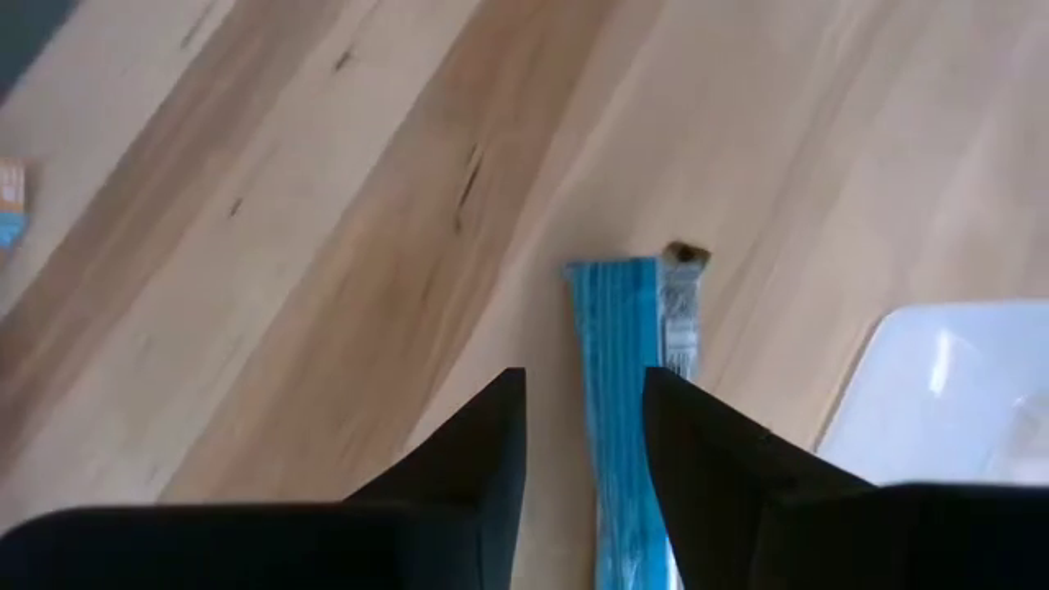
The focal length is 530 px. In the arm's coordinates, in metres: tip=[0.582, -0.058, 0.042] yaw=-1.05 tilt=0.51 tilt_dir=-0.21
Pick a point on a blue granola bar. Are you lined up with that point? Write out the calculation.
Blue granola bar: pixel (626, 377)
Spot straight below the gripper: (521, 363)
Gap right in the image ≈ 0.023 m
Gap up in the image ≈ -0.003 m
Image right, in the arm's axes = (cos(yaw), sin(yaw)) = (cos(-1.05), sin(-1.05)) = (0.498, -0.867)
Image up, in the arm's axes = (-sin(yaw), cos(yaw)) = (0.867, 0.498)
Move = gap right * image right + gap up * image up = 0.023 * (0.498, -0.867) + (-0.003) * (0.867, 0.498) = (0.009, -0.021) m
Goal = tip + move = (0.582, -0.058) + (0.009, -0.021) = (0.591, -0.079) m
Length of the move = sqrt(0.009^2 + (-0.021)^2) = 0.023 m
Lined up (within 0.02 m)? 0.023 >= 0.02, so no
